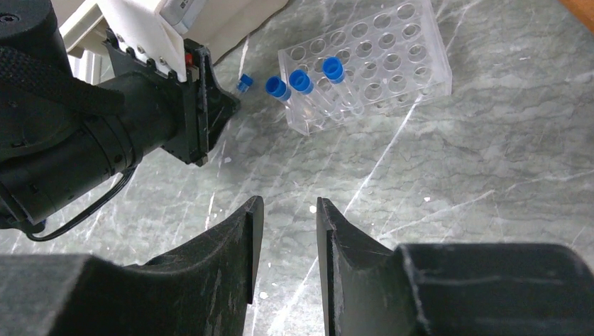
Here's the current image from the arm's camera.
[request] How far off is the spot at 85,221 from whoever took this picture?
[reply] 42.0 centimeters
[request] please estimate depth for the spot at 279,188
[reply] 30.1 centimeters
[request] Of the spot at 345,173 and the spot at 250,263, which sits deeper in the scene?
[reply] the spot at 345,173
